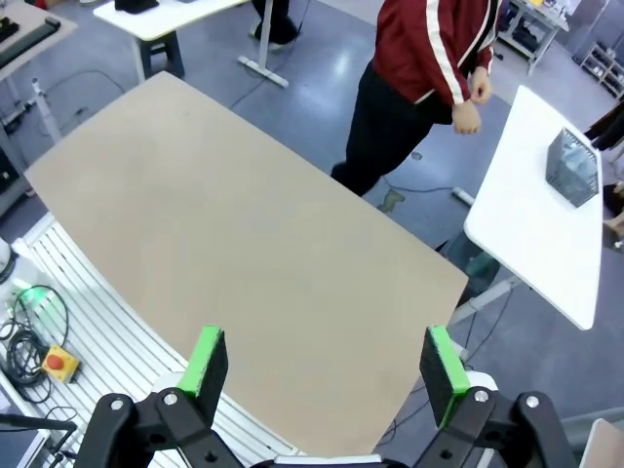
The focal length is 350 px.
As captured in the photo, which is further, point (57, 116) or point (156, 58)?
point (156, 58)

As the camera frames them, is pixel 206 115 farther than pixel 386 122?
No

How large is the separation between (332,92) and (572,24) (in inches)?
209.06

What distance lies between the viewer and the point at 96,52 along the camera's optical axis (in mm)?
2393

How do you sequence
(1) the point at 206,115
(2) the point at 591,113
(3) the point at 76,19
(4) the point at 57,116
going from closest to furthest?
(1) the point at 206,115 → (4) the point at 57,116 → (3) the point at 76,19 → (2) the point at 591,113

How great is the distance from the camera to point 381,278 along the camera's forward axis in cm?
84.7

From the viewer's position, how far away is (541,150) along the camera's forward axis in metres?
1.26

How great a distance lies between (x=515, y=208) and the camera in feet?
3.48

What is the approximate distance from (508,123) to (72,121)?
8.776 feet

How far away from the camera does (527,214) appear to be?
1062mm

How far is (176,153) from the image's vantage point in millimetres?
915

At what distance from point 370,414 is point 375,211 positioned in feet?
1.71

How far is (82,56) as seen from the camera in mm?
2352

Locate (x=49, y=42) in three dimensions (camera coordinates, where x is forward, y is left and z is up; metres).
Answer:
(1.132, 1.260, 0.953)

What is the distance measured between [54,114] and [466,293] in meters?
2.93

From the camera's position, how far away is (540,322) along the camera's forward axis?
6.177 feet

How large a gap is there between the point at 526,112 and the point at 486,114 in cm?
162.7

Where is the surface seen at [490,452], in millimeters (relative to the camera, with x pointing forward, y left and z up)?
(1443, -922, -1095)

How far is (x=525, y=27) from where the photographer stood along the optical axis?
12.291 feet

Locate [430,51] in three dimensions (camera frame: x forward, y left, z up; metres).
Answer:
(0.841, -0.322, 0.529)

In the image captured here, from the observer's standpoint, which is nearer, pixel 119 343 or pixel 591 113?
pixel 119 343

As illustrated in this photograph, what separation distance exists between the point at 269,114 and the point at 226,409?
1.99 m

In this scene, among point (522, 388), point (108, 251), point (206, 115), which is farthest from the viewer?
point (522, 388)
